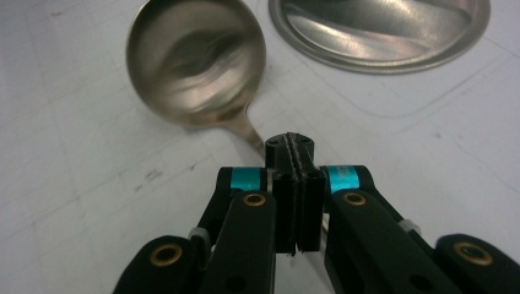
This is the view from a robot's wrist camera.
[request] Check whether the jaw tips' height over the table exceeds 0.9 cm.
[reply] yes
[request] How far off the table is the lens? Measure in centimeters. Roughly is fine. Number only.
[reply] 13
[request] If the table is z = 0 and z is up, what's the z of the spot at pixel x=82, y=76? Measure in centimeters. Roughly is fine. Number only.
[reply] 0
